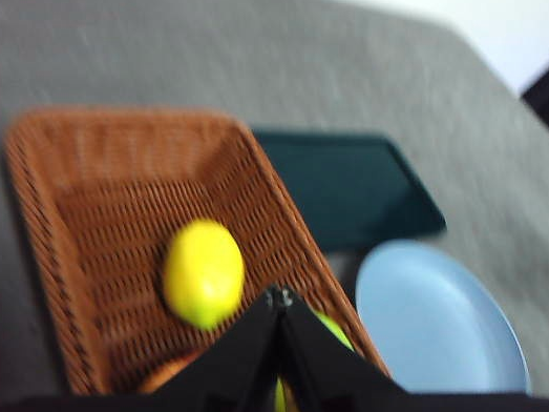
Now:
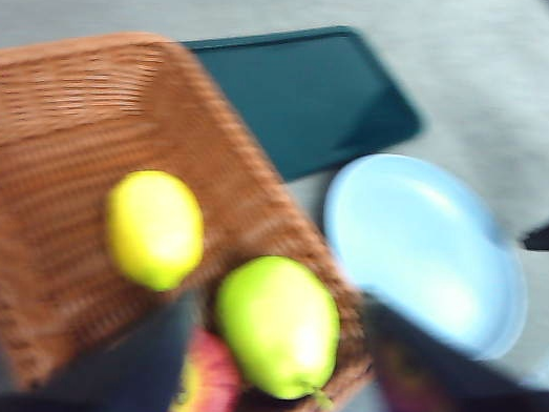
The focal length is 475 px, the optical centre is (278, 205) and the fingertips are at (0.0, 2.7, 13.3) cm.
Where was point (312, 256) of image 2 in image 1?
[344, 318]
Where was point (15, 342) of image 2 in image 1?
[77, 346]
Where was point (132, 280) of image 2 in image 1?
[179, 313]
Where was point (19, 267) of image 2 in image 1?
[81, 289]
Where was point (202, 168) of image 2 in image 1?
[248, 229]
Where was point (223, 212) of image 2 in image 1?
[262, 269]
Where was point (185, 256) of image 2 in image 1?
[228, 299]
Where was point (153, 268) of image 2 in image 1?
[202, 304]
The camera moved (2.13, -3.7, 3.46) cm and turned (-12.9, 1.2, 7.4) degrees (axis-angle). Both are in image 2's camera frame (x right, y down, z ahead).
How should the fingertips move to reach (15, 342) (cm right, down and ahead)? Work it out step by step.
Match in image 1: (77, 346)
Lens distortion: small
Without the rotation = (77, 346) rotated by (12.9, -1.2, -7.4) degrees = (87, 260)
Parallax in y = 260 - 342 = -82 px
Pixels from centre = 260 - 205 = 55 px
Depth = (focal length × move down - pixels from centre × move ahead) / parallax = (475 × (-3.7) - 55 × 3.46) / (-82) = (-1757.5 - 190.3) / (-82) = -1947.8 / (-82) = 23.8 cm
Right of the camera = (x - centre x) × depth / focal length = (15 - 278) × 23.8 / 475 = -13.2 cm
Down from the camera = (y - centre y) × depth / focal length = (342 - 205) × 23.8 / 475 = 6.9 cm
Offset = (right, down, depth) - fingertips = (-13.2, 6.9, 23.8) - (0.0, 2.7, 13.3) = (-13.2, 4.2, 10.5) cm
Between the fingers? no
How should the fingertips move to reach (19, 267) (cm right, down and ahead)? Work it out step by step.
Match in image 1: (81, 289)
Lens distortion: small
Without the rotation = (81, 289) rotated by (12.9, -1.2, -7.4) degrees = (79, 207)
Parallax in x = 79 - 19 = 60 px
Pixels from centre = 79 - 278 = -199 px
Depth = (focal length × move right - pixels from centre × move ahead) / parallax = (475 × 2.13 - (-199) × 3.46) / 60 = (1011.75 - (-688.54)) / 60 = 1700.29 / 60 = 28.3 cm
Right of the camera = (x - centre x) × depth / focal length = (19 - 278) × 28.3 / 475 = -15.4 cm
Down from the camera = (y - centre y) × depth / focal length = (267 - 205) × 28.3 / 475 = 3.7 cm
Offset = (right, down, depth) - fingertips = (-15.4, 3.7, 28.3) - (0.0, 2.7, 13.3) = (-15.4, 1.0, 15.0) cm
Between the fingers? no
